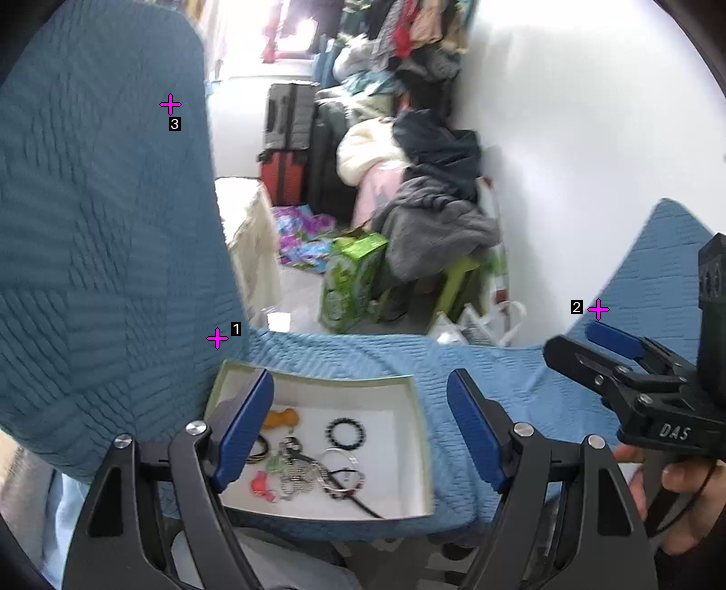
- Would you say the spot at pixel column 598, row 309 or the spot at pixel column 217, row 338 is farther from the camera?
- the spot at pixel column 598, row 309
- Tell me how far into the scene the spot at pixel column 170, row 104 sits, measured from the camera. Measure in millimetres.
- 164 millimetres
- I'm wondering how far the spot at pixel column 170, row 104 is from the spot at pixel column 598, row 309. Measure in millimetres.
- 812 millimetres
